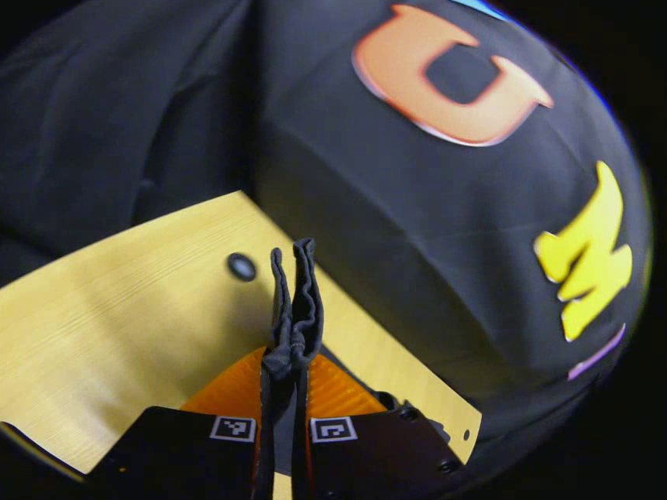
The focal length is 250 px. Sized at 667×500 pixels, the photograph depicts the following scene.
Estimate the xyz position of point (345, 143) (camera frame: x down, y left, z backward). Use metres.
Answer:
(-0.138, -0.019, -0.260)

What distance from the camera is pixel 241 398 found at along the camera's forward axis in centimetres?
7.6

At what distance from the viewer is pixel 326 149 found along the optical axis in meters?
0.268

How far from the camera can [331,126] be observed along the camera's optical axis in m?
0.254

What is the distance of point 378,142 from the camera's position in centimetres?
25.2

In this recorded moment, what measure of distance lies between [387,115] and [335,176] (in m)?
0.104

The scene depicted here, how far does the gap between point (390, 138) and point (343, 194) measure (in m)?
0.095

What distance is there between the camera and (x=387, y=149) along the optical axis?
254mm

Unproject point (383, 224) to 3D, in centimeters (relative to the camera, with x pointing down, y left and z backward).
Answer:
(-3.5, -6.0, -29.0)

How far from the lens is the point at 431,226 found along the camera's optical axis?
0.276 m

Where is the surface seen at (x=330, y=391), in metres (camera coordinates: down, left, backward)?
(0.066, -0.001, -0.087)

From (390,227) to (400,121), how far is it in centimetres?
14.1

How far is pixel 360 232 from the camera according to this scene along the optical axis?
0.995 ft

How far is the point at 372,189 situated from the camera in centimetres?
27.7

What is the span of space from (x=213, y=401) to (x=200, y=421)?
2.0cm

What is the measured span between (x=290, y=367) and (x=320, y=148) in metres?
0.257

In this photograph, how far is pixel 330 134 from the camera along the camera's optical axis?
25.9 centimetres

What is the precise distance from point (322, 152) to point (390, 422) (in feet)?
0.940
